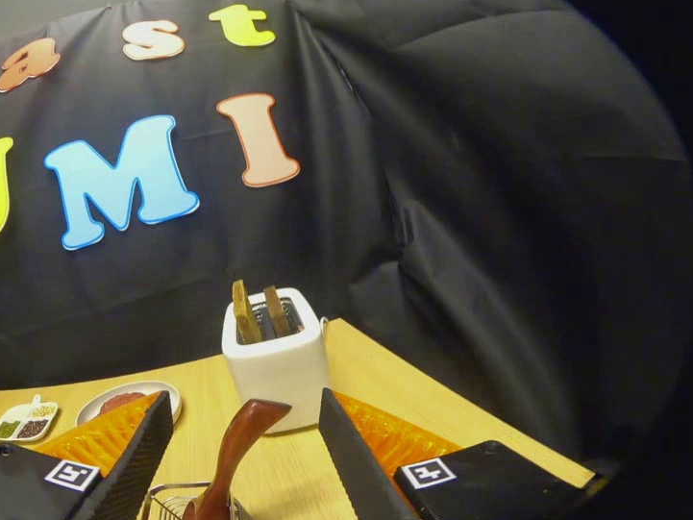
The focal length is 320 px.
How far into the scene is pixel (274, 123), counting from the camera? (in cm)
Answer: About 72.9 centimeters.
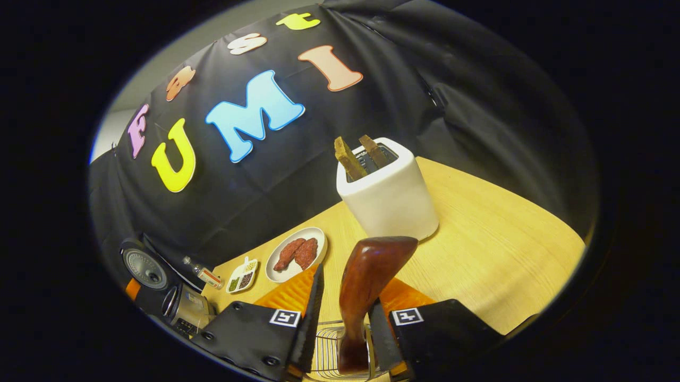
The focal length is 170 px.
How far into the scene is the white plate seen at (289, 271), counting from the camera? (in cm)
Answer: About 35.0 centimeters.
